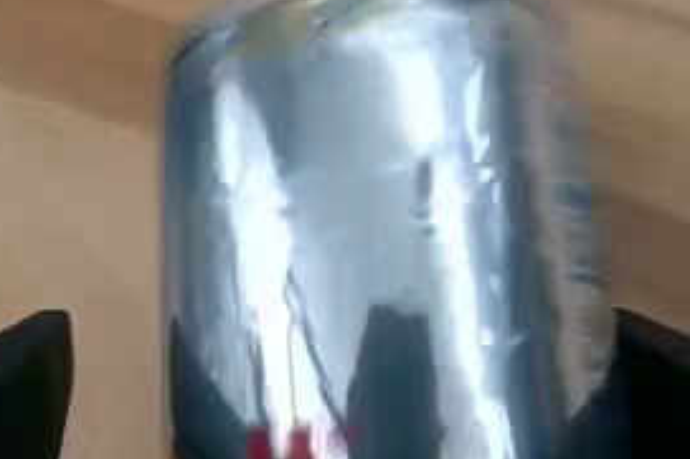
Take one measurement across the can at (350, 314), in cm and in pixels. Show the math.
Actual span: about 4.9 cm
Edge pixels: (165, 325), (606, 299)
Span in pixels = sqrt((606 - 165)^2 + (325 - 299)^2) = 442 px
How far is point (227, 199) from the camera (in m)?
0.091
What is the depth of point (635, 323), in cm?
9.8
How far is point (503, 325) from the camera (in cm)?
8.3
